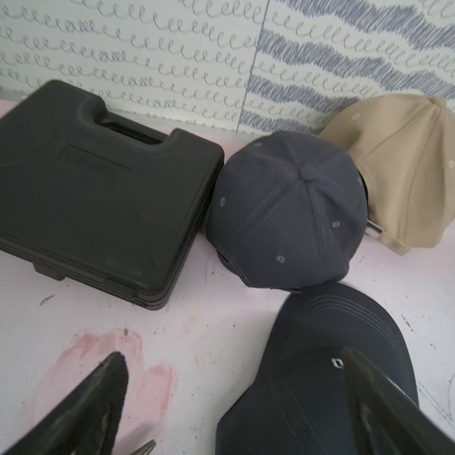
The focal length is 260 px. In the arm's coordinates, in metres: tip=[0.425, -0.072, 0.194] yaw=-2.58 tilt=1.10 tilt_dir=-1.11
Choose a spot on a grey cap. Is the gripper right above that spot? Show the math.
Grey cap: pixel (288, 212)
Where the gripper would land: (198, 395)
Offset right in the image ≈ 0.060 m
Offset up in the image ≈ 0.122 m
Image right, in the arm's axes = (cos(yaw), sin(yaw)) = (cos(-2.58), sin(-2.58)) = (-0.846, -0.533)
Image up, in the arm's axes = (-sin(yaw), cos(yaw)) = (0.533, -0.846)
Move = offset right · image right + offset up · image up = 0.060 · (-0.846, -0.533) + 0.122 · (0.533, -0.846) = (0.014, -0.135) m
Goal = tip + move = (0.425, -0.072) + (0.014, -0.135) = (0.439, -0.207) m
Distance to move = √(0.014² + (-0.135)²) = 0.136 m
Lined up (within 0.02 m)? 0.136 ≥ 0.02, so no
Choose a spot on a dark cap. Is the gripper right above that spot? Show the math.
Dark cap: pixel (321, 327)
Where the gripper would land: (198, 395)
Offset right in the image ≈ 0.120 m
Offset up in the image ≈ 0.056 m
Image right, in the arm's axes = (cos(yaw), sin(yaw)) = (cos(-2.58), sin(-2.58)) = (-0.846, -0.533)
Image up, in the arm's axes = (-sin(yaw), cos(yaw)) = (0.533, -0.846)
Move = offset right · image right + offset up · image up = 0.120 · (-0.846, -0.533) + 0.056 · (0.533, -0.846) = (-0.072, -0.111) m
Goal = tip + move = (0.425, -0.072) + (-0.072, -0.111) = (0.353, -0.183) m
Distance to move = √((-0.072)² + (-0.111)²) = 0.132 m
Lined up (within 0.02 m)? 0.132 ≥ 0.02, so no
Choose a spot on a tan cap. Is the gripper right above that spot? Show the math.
Tan cap: pixel (414, 165)
Where the gripper would land: (198, 395)
Offset right in the image ≈ 0.218 m
Offset up in the image ≈ 0.200 m
Image right, in the arm's axes = (cos(yaw), sin(yaw)) = (cos(-2.58), sin(-2.58)) = (-0.846, -0.533)
Image up, in the arm's axes = (-sin(yaw), cos(yaw)) = (0.533, -0.846)
Move = offset right · image right + offset up · image up = 0.218 · (-0.846, -0.533) + 0.200 · (0.533, -0.846) = (-0.078, -0.285) m
Goal = tip + move = (0.425, -0.072) + (-0.078, -0.285) = (0.347, -0.357) m
Distance to move = √((-0.078)² + (-0.285)²) = 0.295 m
Lined up (within 0.02 m)? 0.295 ≥ 0.02, so no
